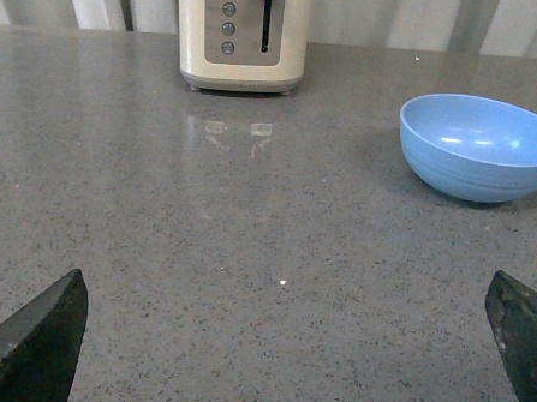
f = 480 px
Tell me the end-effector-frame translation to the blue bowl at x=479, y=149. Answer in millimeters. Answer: 222 right, 126 down, 333 forward
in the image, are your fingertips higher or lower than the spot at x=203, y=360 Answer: Higher.
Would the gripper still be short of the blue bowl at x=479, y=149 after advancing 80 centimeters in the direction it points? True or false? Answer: False.
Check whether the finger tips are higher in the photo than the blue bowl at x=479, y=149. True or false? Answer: False.
